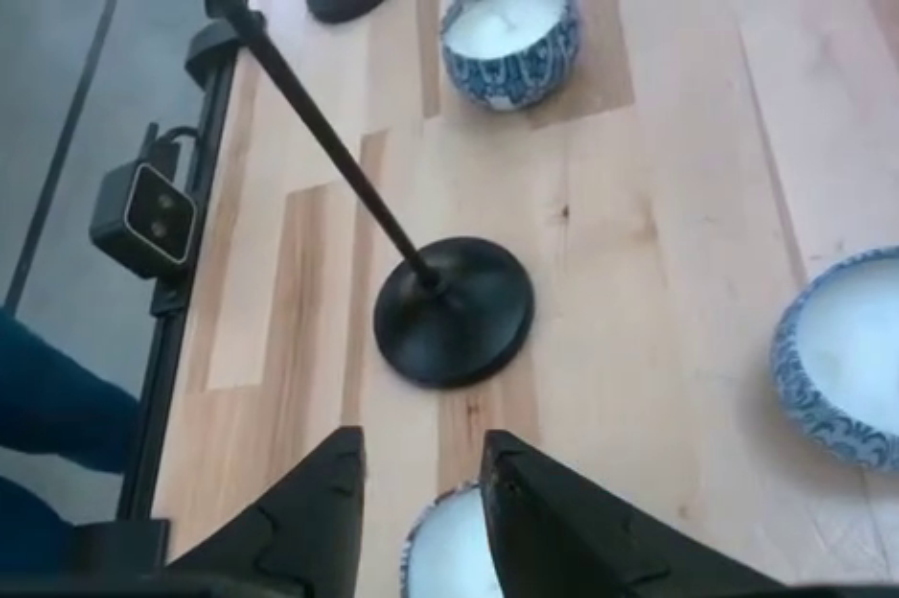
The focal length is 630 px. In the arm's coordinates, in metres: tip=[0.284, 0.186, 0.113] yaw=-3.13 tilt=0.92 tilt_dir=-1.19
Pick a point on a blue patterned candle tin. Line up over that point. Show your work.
Blue patterned candle tin: at (510, 39)
Where the gripper would land: (557, 560)
Offset right in the picture: about 0.015 m, after correcting for the viewing angle (in raw pixels, the point is left of the landing spot)
Offset up in the picture: about 0.212 m
Picture right, in the arm's axes = (cos(yaw), sin(yaw)) = (cos(-3.13), sin(-3.13)) = (-1.000, -0.012)
Picture up, in the arm's axes = (-sin(yaw), cos(yaw)) = (0.012, -1.000)
Move = offset right * picture right + offset up * picture up = 0.015 * (-1.000, -0.012) + 0.212 * (0.012, -1.000) = (-0.012, -0.212) m
Target = tip + move = (0.284, 0.186) + (-0.012, -0.212) = (0.272, -0.026) m
Length of the move = sqrt((-0.012)^2 + (-0.212)^2) = 0.212 m
Lined up before the move (within 0.02 m)? 0.212 >= 0.02, so no
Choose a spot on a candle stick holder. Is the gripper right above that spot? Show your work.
Candle stick holder: at (455, 299)
Where the gripper would land: (557, 560)
Offset right in the picture: about -0.024 m
Offset up in the picture: about 0.100 m
Picture right, in the arm's axes = (cos(yaw), sin(yaw)) = (cos(-3.13), sin(-3.13)) = (-1.000, -0.012)
Picture up, in the arm's axes = (-sin(yaw), cos(yaw)) = (0.012, -1.000)
Move = offset right * picture right + offset up * picture up = -0.024 * (-1.000, -0.012) + 0.100 * (0.012, -1.000) = (0.025, -0.100) m
Target = tip + move = (0.284, 0.186) + (0.025, -0.100) = (0.309, 0.086) m
Length of the move = sqrt(0.025^2 + (-0.100)^2) = 0.103 m
Lined up (within 0.02 m)? 0.103 >= 0.02, so no
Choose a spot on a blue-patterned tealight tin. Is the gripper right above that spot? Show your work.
Blue-patterned tealight tin: at (507, 83)
Where the gripper would land: (557, 560)
Offset right in the picture: about 0.010 m, after correcting for the viewing angle (in raw pixels, the point is left of the landing spot)
Offset up in the picture: about 0.199 m
Picture right, in the arm's axes = (cos(yaw), sin(yaw)) = (cos(-3.13), sin(-3.13)) = (-1.000, -0.012)
Picture up, in the arm's axes = (-sin(yaw), cos(yaw)) = (0.012, -1.000)
Move = offset right * picture right + offset up * picture up = 0.010 * (-1.000, -0.012) + 0.199 * (0.012, -1.000) = (-0.008, -0.199) m
Target = tip + move = (0.284, 0.186) + (-0.008, -0.199) = (0.276, -0.013) m
Length of the move = sqrt((-0.008)^2 + (-0.199)^2) = 0.199 m
Lined up (within 0.02 m)? 0.199 >= 0.02, so no
